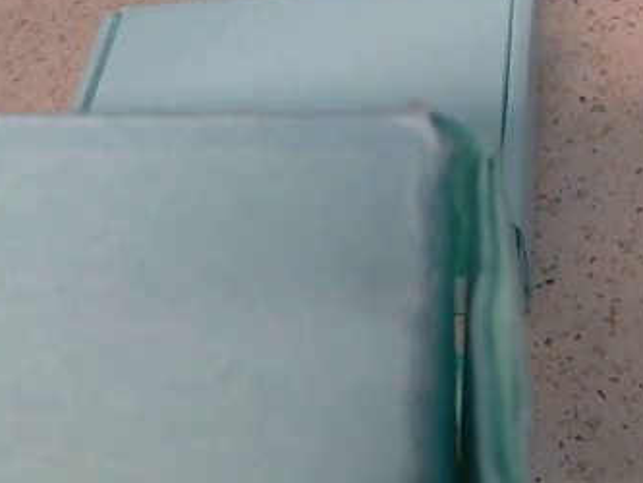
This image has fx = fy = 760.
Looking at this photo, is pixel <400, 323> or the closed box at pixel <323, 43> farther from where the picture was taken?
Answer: the closed box at pixel <323, 43>
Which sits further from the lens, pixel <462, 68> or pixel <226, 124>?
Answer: pixel <462, 68>
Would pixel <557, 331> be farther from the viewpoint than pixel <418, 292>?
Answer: yep
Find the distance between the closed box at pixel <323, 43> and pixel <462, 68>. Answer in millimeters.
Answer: 49 millimeters
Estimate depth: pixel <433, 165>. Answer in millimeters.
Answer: 78 millimeters
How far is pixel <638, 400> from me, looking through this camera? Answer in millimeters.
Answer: 199 millimeters
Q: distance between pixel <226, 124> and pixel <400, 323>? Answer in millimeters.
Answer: 30 millimeters
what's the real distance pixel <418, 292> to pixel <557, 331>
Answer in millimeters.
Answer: 162 millimeters
